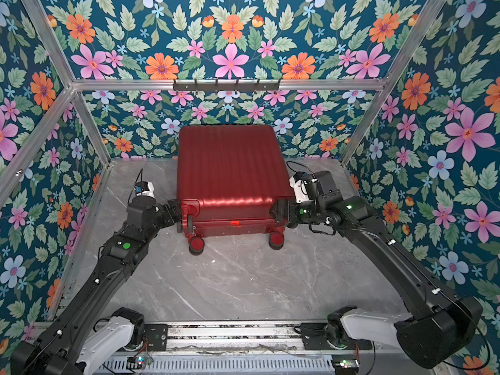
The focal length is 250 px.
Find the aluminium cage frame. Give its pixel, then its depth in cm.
(379, 83), 92.7 cm
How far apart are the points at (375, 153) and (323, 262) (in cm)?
51.7
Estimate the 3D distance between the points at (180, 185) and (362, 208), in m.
0.534
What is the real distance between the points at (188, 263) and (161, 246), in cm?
12.1
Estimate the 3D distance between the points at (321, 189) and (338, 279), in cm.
46.6
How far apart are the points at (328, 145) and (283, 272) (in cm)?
67.1
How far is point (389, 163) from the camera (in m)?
0.957
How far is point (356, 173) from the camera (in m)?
1.163
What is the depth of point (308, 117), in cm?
108.4
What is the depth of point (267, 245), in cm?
94.1
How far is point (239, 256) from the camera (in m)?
0.915
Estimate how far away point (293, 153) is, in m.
1.243
